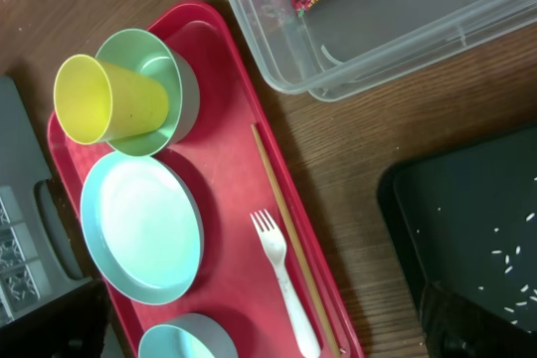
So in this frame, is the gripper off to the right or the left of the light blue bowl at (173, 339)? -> right
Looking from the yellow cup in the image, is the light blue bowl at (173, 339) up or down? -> down
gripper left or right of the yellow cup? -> right
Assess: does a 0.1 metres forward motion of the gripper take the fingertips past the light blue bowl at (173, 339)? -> nope
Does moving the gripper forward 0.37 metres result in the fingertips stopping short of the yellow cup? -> nope
